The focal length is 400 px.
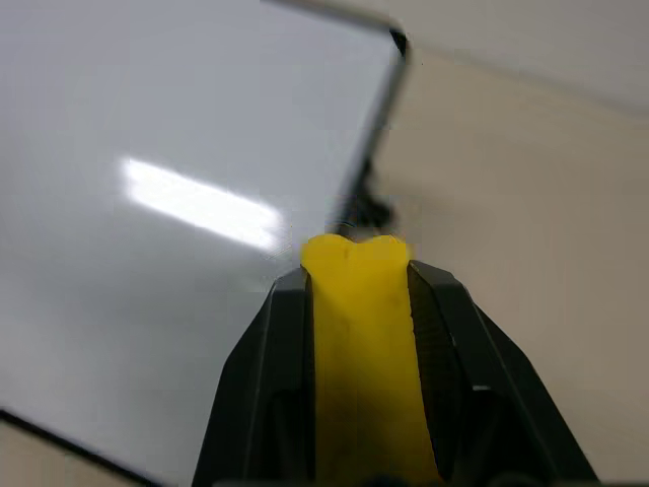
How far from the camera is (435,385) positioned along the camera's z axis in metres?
0.075

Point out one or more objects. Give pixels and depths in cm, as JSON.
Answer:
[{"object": "eraser", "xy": [362, 346], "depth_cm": 9.0}]

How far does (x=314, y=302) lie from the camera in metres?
0.094

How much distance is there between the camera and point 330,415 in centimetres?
8.5

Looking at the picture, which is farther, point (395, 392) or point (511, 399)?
point (395, 392)

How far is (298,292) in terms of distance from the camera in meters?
0.082

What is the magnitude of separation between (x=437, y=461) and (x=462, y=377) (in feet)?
0.075

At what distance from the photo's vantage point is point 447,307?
2.94 inches

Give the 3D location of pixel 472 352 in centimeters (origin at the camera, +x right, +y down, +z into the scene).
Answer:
(2.5, 1.8, 6.6)

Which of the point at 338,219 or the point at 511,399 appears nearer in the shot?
the point at 511,399

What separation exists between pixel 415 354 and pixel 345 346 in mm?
15

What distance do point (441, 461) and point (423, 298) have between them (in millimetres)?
31

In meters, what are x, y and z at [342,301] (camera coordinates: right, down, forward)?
(0.005, 0.014, 0.094)

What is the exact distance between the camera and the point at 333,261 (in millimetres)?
99

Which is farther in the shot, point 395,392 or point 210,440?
point 395,392

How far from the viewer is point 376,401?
0.279ft

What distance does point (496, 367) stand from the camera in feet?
0.211

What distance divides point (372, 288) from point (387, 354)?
0.051 ft
